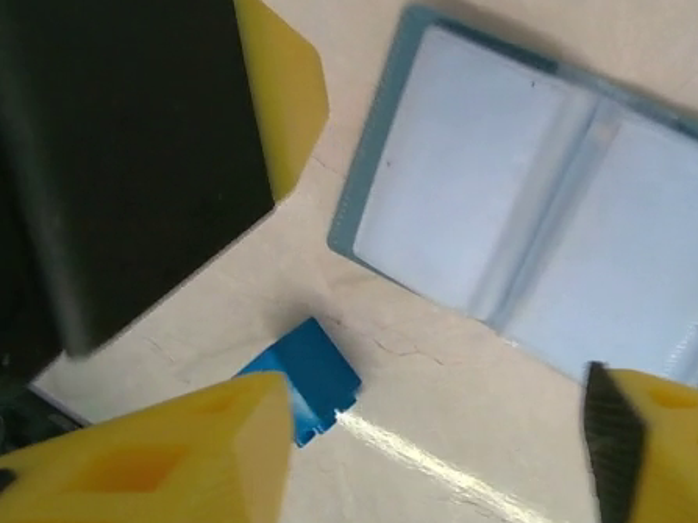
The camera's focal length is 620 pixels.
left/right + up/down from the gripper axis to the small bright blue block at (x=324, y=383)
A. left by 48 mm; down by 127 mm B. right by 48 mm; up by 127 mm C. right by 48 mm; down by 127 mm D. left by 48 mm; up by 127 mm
A
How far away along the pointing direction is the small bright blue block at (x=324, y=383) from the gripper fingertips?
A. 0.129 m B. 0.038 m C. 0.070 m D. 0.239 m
A
